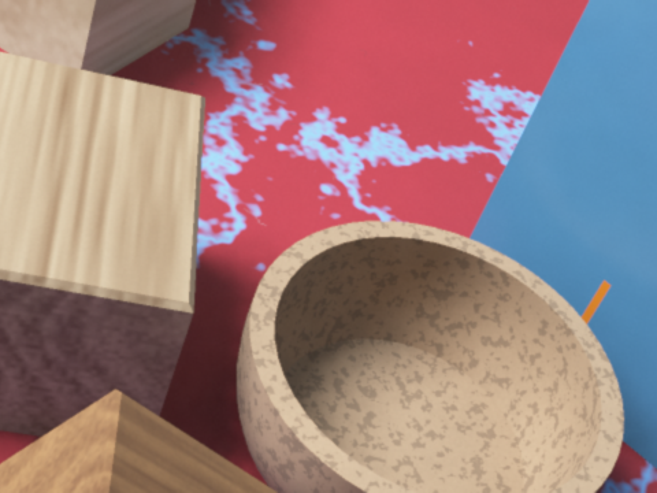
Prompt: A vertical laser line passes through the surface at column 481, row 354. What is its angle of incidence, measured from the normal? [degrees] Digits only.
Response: 66

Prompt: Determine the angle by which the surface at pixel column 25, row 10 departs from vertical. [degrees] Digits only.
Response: 0

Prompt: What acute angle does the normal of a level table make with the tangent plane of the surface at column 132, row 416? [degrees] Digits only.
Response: 58

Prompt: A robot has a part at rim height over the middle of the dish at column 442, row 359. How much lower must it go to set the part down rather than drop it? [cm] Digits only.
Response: 2.4

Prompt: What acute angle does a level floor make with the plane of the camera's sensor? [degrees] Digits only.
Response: 49

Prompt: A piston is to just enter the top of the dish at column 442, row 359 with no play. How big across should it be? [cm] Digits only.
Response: 6.3

